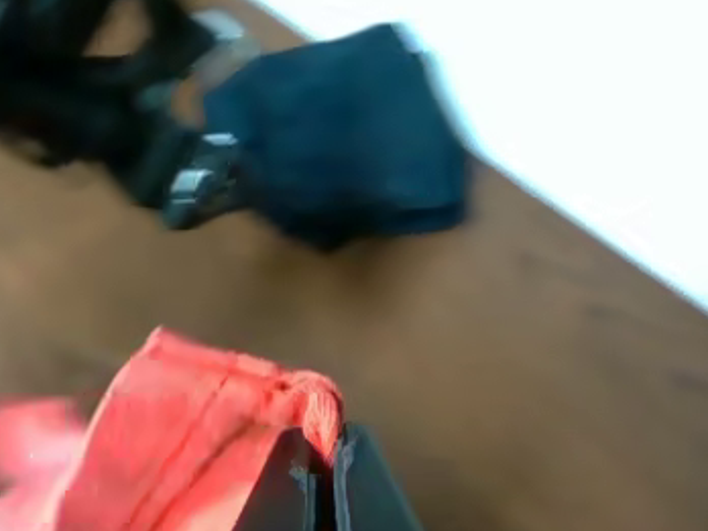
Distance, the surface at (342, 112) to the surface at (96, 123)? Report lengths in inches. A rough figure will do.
17 inches
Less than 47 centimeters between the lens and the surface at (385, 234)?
no
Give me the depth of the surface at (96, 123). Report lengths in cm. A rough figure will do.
39 centimeters
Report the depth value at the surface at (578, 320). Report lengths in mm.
745 millimeters
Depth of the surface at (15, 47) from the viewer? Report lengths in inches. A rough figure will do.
13 inches
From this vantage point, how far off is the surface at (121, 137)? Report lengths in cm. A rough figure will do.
40 centimeters
